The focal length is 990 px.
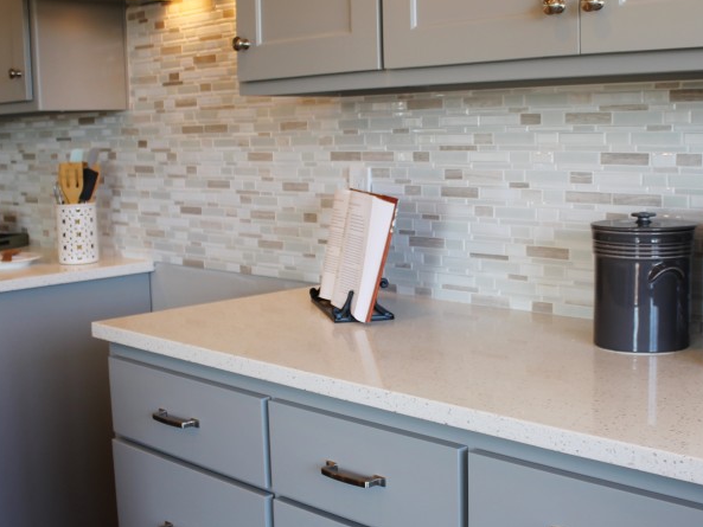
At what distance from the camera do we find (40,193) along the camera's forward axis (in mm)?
3482

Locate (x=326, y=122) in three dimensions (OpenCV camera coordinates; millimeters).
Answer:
(-59, -340, 2386)

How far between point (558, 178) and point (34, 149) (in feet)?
7.14

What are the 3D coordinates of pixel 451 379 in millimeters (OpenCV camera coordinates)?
(151, 176, 1489)

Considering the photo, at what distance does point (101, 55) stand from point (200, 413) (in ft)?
4.96

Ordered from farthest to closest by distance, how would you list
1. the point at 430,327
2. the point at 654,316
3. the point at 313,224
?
the point at 313,224, the point at 430,327, the point at 654,316

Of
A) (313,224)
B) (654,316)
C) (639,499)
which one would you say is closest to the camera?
(639,499)

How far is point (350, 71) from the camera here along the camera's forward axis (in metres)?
1.88

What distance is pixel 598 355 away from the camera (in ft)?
5.28

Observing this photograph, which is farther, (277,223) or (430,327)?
(277,223)

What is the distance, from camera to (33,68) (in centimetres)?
284

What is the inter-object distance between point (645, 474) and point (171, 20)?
208 centimetres

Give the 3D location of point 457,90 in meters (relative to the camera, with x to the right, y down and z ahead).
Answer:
(0.22, -0.36, 2.07)

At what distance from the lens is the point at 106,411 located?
2.93 metres

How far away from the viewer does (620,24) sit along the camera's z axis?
1414mm

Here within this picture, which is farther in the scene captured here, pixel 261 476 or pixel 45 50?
pixel 45 50

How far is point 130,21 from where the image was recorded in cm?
297

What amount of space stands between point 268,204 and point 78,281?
25.7 inches

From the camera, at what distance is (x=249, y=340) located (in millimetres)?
1824

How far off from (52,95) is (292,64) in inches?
45.0

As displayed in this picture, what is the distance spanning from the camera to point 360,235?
1.97 meters

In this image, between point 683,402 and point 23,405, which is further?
point 23,405

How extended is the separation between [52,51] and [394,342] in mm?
1607
